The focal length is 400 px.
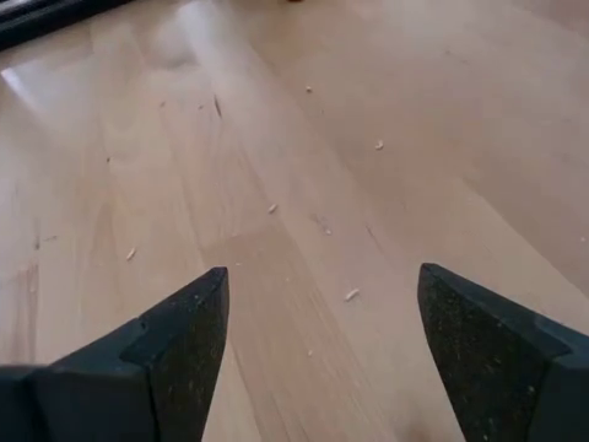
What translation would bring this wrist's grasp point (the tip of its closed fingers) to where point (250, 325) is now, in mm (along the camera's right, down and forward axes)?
(-28, 29, 72)

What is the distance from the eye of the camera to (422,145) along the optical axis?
232 mm

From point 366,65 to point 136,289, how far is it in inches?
8.69

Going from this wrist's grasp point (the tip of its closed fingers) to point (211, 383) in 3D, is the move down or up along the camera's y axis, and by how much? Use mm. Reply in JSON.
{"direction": "down", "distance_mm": 19}

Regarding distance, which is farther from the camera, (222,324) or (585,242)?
(585,242)

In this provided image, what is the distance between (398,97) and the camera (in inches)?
10.41

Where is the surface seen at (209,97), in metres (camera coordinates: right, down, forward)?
(-0.067, -0.096, 0.308)

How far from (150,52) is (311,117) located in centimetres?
20.9

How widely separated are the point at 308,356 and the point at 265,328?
2.4 centimetres

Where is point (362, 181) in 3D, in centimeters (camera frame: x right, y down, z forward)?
(3.8, -2.2, 22.4)

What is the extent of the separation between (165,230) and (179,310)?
0.526 feet

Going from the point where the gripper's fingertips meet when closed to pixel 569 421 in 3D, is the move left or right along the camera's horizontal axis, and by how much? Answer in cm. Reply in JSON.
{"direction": "right", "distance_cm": 3.2}

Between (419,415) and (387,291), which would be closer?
(419,415)

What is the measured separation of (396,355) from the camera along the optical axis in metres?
0.161

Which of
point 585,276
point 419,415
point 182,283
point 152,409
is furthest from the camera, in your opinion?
point 182,283

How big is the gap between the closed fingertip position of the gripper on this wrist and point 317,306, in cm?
7.5

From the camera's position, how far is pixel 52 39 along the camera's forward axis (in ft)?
1.478

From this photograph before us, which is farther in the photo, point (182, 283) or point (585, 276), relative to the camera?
point (182, 283)

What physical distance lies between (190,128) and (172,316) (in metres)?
0.234

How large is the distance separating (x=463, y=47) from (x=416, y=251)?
7.08 inches

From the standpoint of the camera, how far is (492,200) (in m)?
0.200

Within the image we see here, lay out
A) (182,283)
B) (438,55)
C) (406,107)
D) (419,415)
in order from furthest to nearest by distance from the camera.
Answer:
(438,55)
(406,107)
(182,283)
(419,415)

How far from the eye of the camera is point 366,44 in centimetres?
31.3

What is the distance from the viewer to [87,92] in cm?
35.3

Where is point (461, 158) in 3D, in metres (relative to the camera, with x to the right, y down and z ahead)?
(0.092, -0.034, 0.221)

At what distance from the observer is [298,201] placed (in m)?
0.223

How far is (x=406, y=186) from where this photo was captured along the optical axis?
216mm
